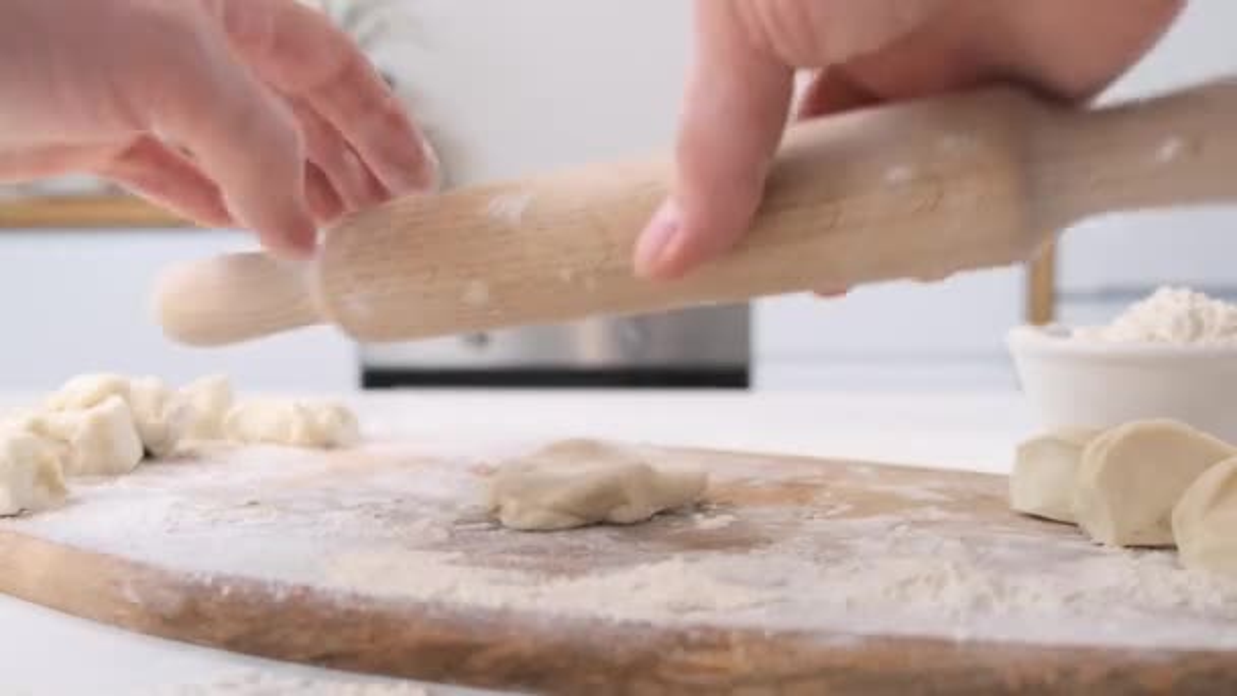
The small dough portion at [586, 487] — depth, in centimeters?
52 centimeters

